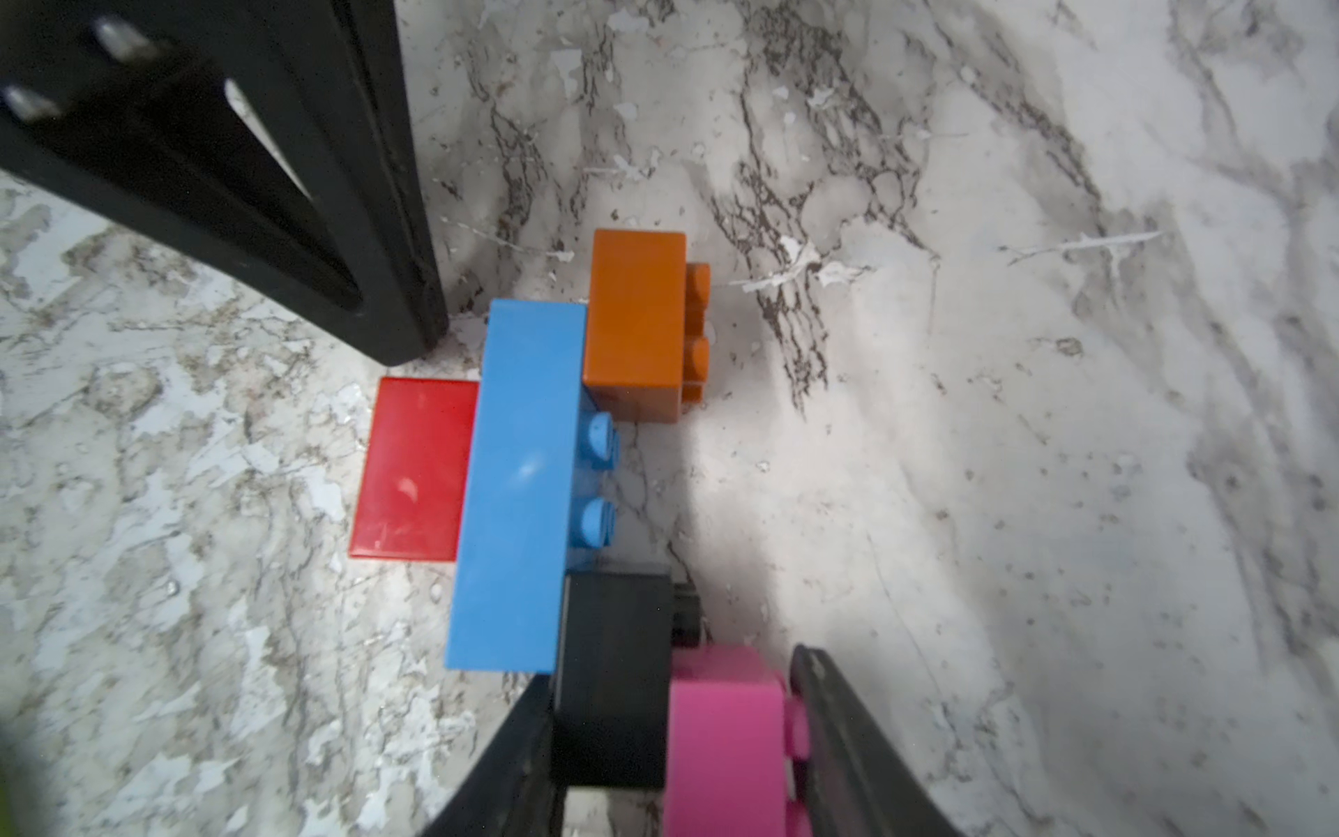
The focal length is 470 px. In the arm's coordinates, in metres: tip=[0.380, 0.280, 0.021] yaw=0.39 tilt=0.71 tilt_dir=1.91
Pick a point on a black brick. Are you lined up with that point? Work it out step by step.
Black brick: pixel (611, 688)
Going straight down, the gripper lands at: (675, 683)
Offset right in the image: about -0.011 m
Offset up in the image: about 0.005 m
Image right, in the arm's axes = (cos(yaw), sin(yaw)) = (cos(0.39), sin(0.39)) = (0.925, 0.380)
Image up, in the arm's axes = (-sin(yaw), cos(yaw)) = (-0.380, 0.925)
Move = offset right * image right + offset up * image up = -0.011 * (0.925, 0.380) + 0.005 * (-0.380, 0.925) = (-0.012, 0.000) m
Goal = tip + move = (0.380, 0.280) + (-0.012, 0.000) = (0.368, 0.280) m
Distance to move = sqrt((-0.012)^2 + 0.000^2) = 0.012 m
Lined up (within 0.02 m)? 0.012 < 0.02, so yes
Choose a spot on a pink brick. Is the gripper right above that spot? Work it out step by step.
Pink brick: pixel (723, 730)
Going straight down, the gripper lands at: (675, 683)
Offset right in the image: about 0.006 m
Offset up in the image: about 0.000 m
Image right, in the arm's axes = (cos(yaw), sin(yaw)) = (cos(0.39), sin(0.39)) = (0.925, 0.380)
Image up, in the arm's axes = (-sin(yaw), cos(yaw)) = (-0.380, 0.925)
Move = offset right * image right + offset up * image up = 0.006 * (0.925, 0.380) + 0.000 * (-0.380, 0.925) = (0.006, 0.002) m
Goal = tip + move = (0.380, 0.280) + (0.006, 0.002) = (0.386, 0.282) m
Distance to move = sqrt(0.006^2 + 0.002^2) = 0.006 m
Lined up (within 0.02 m)? 0.006 < 0.02, so yes
